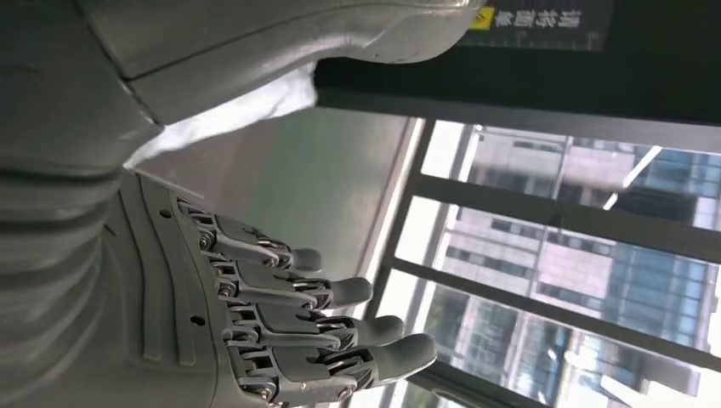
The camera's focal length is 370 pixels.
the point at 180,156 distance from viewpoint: 29.8 cm
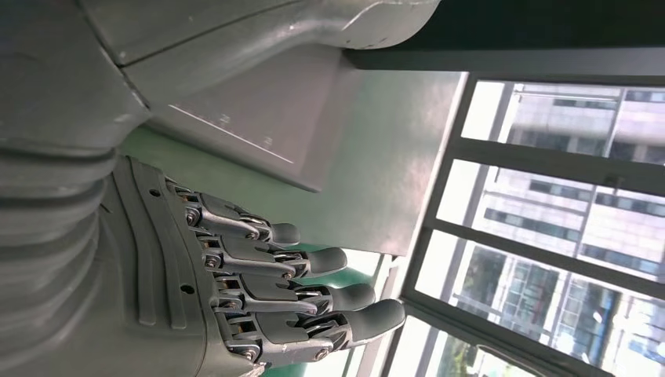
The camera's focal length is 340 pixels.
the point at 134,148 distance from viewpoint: 24.2 cm
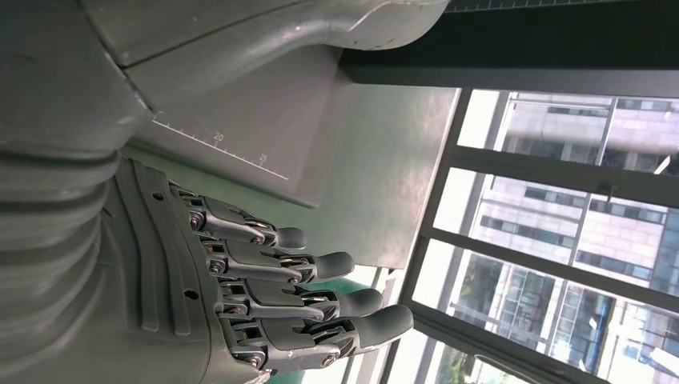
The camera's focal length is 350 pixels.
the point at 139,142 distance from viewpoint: 22.2 cm
